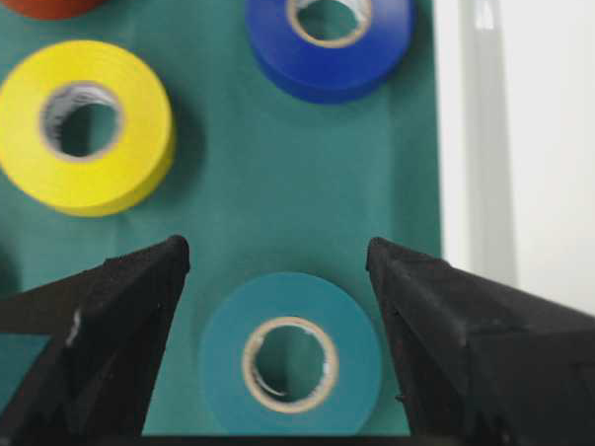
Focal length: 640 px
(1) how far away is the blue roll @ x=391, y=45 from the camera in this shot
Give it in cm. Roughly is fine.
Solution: 28 cm
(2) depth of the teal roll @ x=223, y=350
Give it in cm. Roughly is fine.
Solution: 26 cm
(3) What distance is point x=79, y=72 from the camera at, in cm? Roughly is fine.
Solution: 27 cm
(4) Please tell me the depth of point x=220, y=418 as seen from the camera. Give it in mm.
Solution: 247 mm
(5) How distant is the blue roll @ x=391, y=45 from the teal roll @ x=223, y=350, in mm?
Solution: 149 mm
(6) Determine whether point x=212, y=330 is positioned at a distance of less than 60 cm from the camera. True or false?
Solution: True
